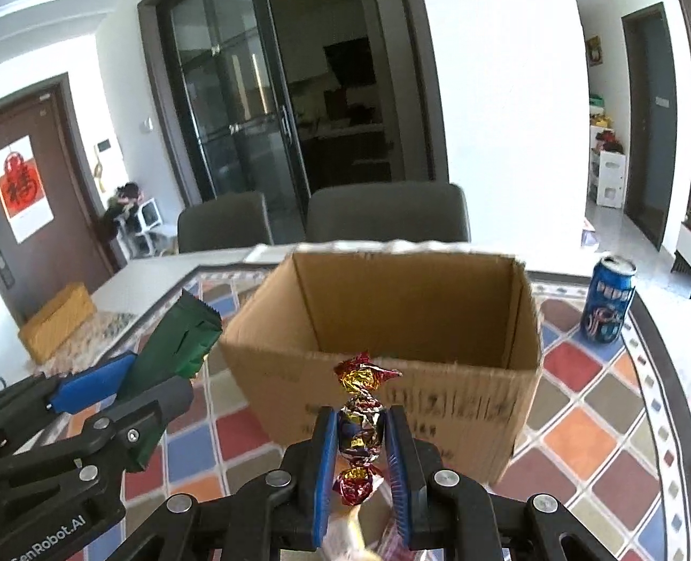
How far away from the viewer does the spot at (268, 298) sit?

Approx. 306mm.

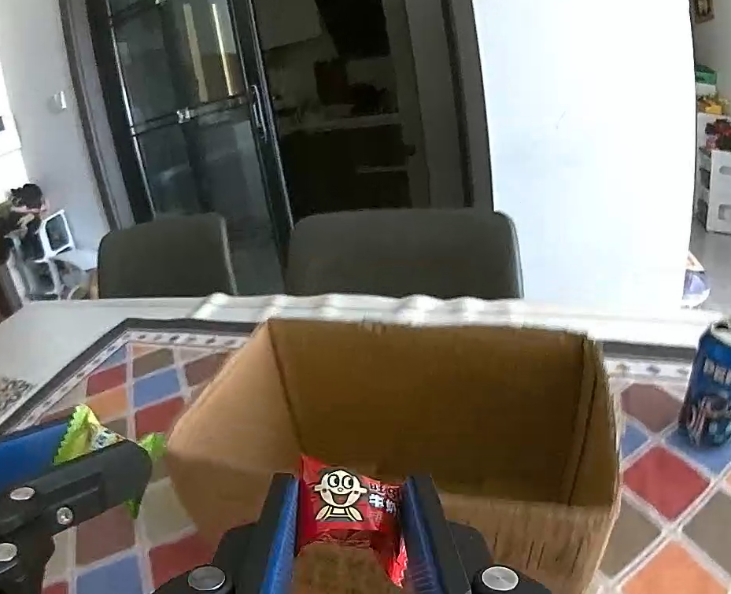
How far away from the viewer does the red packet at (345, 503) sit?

Approx. 101mm.

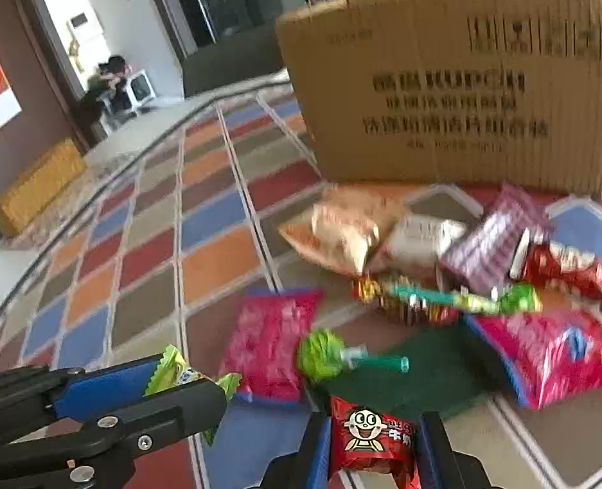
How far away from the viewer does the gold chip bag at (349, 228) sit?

Approx. 238mm.

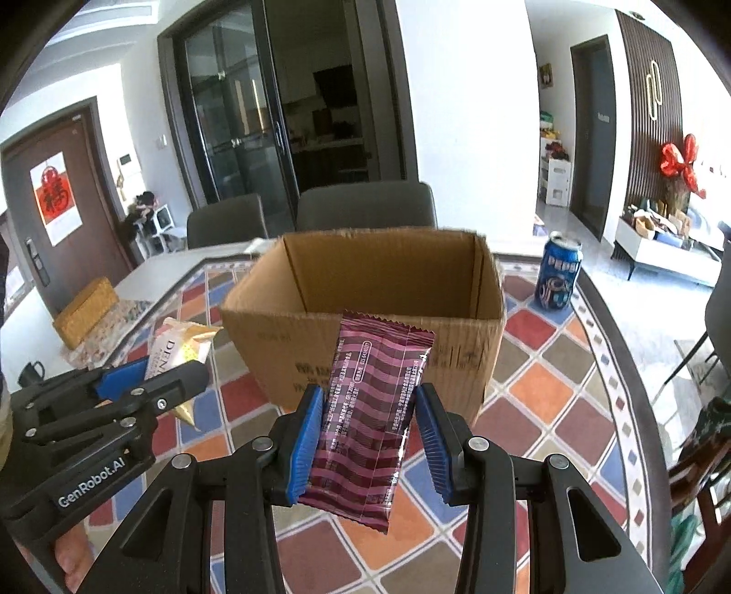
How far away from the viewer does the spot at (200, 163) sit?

Approx. 1479mm.

